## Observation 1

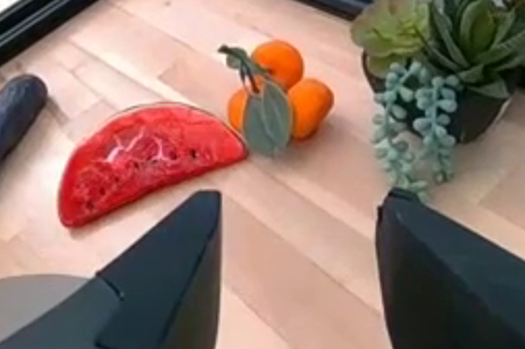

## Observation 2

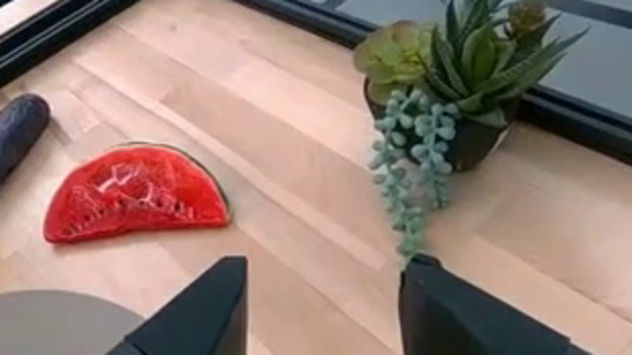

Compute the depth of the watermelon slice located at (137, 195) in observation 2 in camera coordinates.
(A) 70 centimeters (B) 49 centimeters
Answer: (B)
